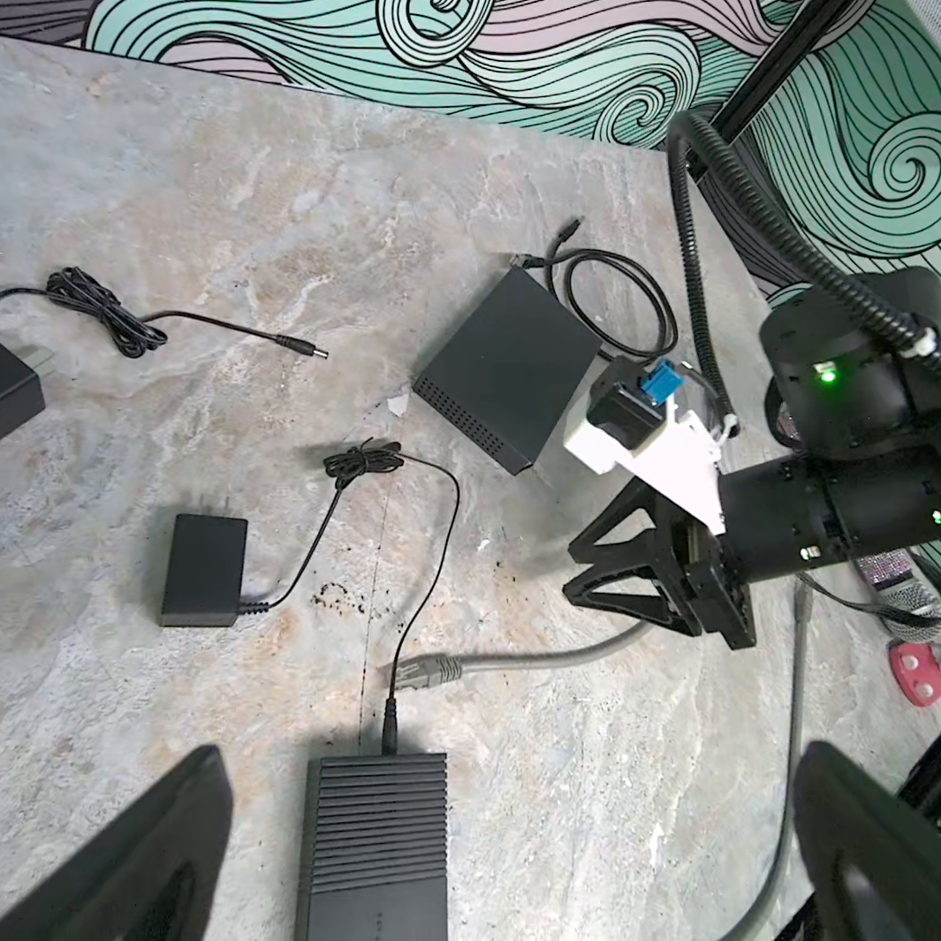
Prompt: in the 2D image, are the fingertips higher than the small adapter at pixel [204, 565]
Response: No.

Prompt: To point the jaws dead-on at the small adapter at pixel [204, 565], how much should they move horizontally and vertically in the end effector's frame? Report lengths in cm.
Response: Left by 15.3 cm, down by 10.7 cm.

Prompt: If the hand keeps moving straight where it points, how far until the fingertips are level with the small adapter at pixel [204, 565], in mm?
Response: Approximately 182 mm.

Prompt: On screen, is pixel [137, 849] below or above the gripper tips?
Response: Below.

